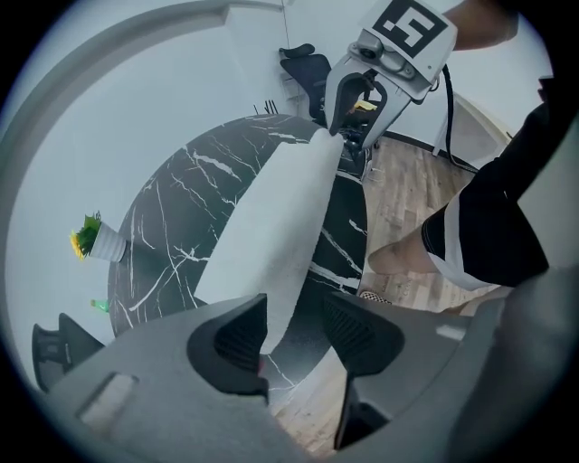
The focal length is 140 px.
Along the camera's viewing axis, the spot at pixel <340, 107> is 14.3 centimetres out.
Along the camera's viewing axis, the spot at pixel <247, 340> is 6.4 centimetres out.
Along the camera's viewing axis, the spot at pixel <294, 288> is 13.5 centimetres out.
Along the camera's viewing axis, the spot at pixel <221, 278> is 15.5 centimetres out.
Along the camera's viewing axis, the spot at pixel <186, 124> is 58.8 centimetres out.
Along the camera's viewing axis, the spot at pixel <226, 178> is 24.1 centimetres out.
